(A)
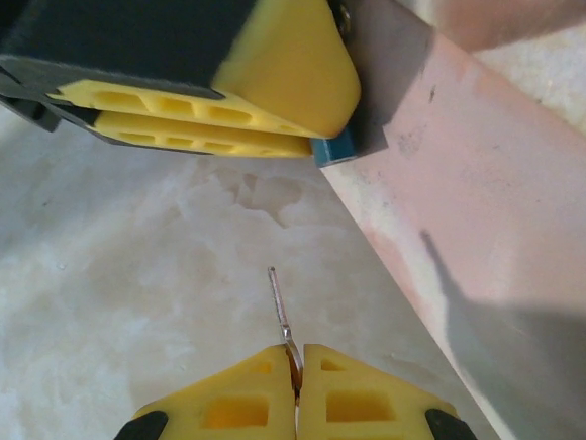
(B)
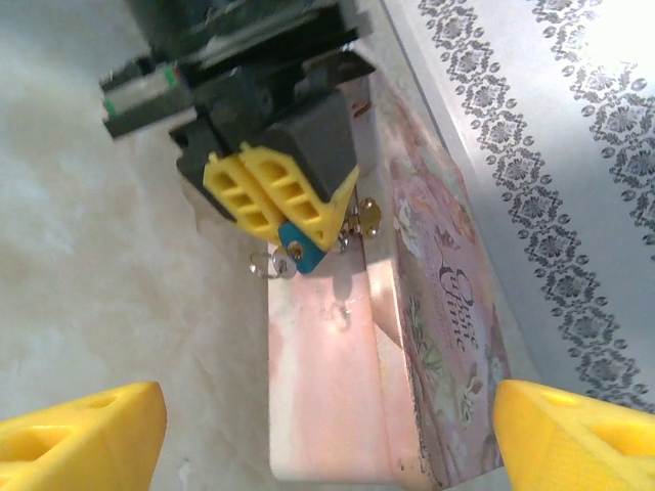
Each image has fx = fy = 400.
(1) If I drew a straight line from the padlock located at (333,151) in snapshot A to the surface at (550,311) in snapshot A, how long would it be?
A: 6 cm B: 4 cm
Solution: A
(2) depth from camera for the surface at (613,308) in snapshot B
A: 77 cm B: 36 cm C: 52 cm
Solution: C
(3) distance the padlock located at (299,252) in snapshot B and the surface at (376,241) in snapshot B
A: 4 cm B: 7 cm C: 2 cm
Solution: A
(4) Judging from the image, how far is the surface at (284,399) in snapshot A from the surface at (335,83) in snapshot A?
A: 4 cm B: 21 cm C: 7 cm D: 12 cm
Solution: C
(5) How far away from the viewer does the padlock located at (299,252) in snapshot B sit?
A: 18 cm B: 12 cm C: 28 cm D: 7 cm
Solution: A
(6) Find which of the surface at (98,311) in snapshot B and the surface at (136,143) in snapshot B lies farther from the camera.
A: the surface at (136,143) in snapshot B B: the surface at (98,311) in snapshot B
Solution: A
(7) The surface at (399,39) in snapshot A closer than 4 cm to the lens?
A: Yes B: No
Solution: B
